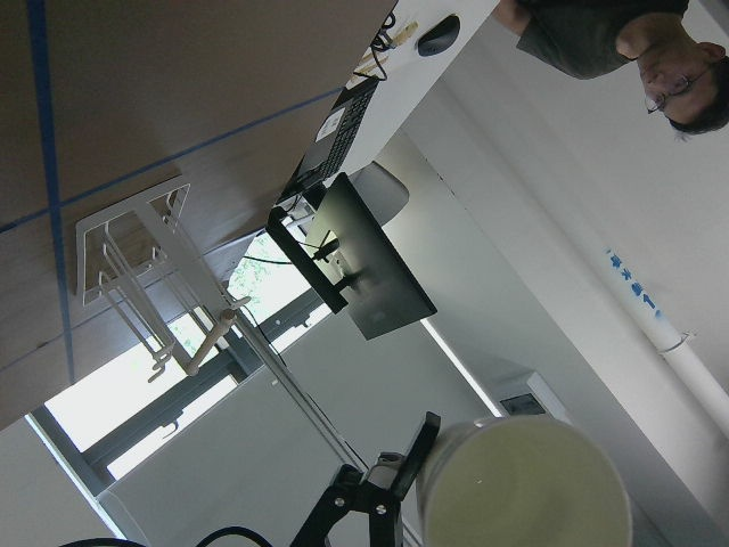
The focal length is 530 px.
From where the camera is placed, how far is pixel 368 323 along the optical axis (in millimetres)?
1301

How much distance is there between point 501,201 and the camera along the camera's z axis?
7.942 ft

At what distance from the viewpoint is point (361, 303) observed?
1253 millimetres

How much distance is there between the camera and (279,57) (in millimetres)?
536

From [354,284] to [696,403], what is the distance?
2100mm

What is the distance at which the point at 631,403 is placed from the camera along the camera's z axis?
92.32 inches

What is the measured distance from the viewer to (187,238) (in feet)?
2.72

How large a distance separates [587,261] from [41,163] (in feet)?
7.95

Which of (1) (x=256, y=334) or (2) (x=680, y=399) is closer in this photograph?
(1) (x=256, y=334)

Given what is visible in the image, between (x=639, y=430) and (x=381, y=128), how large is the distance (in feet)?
5.94

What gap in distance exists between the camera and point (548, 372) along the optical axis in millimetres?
2533

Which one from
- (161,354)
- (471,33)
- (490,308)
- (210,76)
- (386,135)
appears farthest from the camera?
(490,308)

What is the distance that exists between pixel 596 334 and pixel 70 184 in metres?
2.34

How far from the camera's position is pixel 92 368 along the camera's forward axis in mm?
1131

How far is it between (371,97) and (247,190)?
45.6 centimetres

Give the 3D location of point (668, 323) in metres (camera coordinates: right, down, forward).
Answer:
(1.363, 0.210, 2.380)

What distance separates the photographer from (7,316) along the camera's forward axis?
623 mm

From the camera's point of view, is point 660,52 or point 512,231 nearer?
point 660,52

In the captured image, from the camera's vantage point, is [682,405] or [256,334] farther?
[682,405]

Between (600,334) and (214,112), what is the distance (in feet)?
7.41

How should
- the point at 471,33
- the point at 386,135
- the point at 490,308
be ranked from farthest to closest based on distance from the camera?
the point at 490,308, the point at 386,135, the point at 471,33

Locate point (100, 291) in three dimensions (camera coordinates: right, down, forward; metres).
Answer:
(-0.366, 0.020, 0.734)

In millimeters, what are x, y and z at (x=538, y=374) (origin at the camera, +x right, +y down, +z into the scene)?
(845, 478, 2587)
